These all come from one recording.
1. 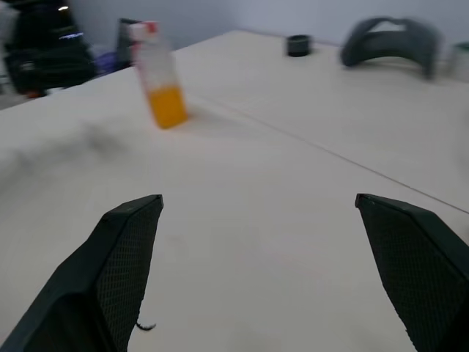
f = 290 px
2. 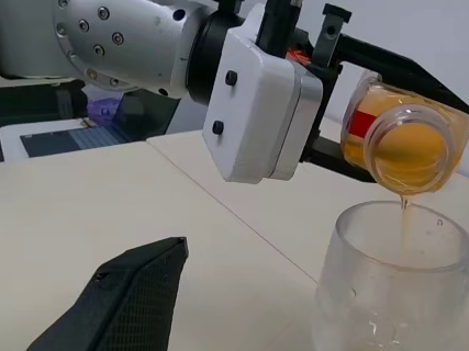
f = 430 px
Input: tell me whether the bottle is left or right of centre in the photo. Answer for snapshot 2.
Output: right
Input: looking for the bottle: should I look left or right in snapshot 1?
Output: left
